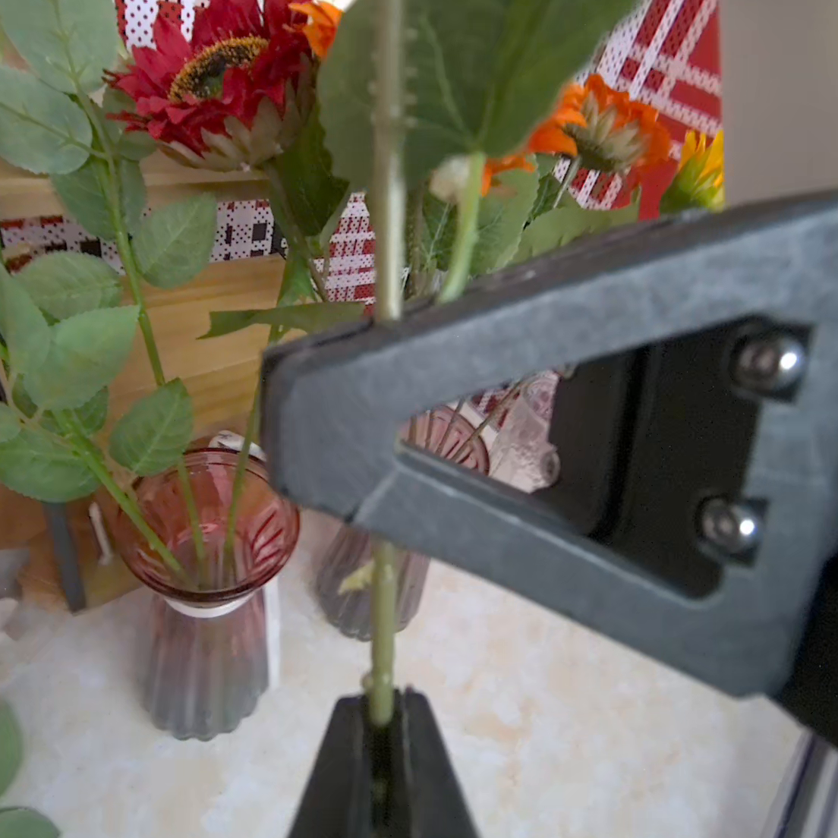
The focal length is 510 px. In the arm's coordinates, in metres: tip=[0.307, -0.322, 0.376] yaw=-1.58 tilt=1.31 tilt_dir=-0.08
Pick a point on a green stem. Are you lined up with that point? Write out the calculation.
Green stem: pixel (377, 694)
Going straight down, the gripper lands at: (377, 721)
Offset right in the picture ≈ -0.003 m
Offset up in the picture ≈ 0.000 m
Picture right, in the arm's axes = (cos(yaw), sin(yaw)) = (cos(-1.58), sin(-1.58)) = (-0.009, -1.000)
Picture up, in the arm's axes = (-sin(yaw), cos(yaw)) = (1.000, -0.009)
Move = offset right × picture right + offset up × picture up = -0.003 × (-0.009, -1.000) + 0.000 × (1.000, -0.009) = (0.000, 0.003) m
Target = tip + move = (0.307, -0.322) + (0.000, 0.003) = (0.307, -0.319) m
Length of the move = √(0.000² + 0.003²) = 0.003 m
Lined up (within 0.02 m)? 0.003 < 0.02, so yes
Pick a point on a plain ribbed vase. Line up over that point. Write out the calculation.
Plain ribbed vase: pixel (205, 653)
Going straight down, the gripper lands at: (377, 721)
Offset right in the picture ≈ -0.052 m
Offset up in the picture ≈ 0.118 m
Picture right, in the arm's axes = (cos(yaw), sin(yaw)) = (cos(-1.58), sin(-1.58)) = (-0.009, -1.000)
Picture up, in the arm's axes = (-sin(yaw), cos(yaw)) = (1.000, -0.009)
Move = offset right × picture right + offset up × picture up = -0.052 × (-0.009, -1.000) + 0.118 × (1.000, -0.009) = (0.118, 0.051) m
Target = tip + move = (0.307, -0.322) + (0.118, 0.051) = (0.425, -0.271) m
Length of the move = √(0.118² + 0.051²) = 0.129 m
Lined up before moving (within 0.02 m)? 0.129 ≥ 0.02, so no
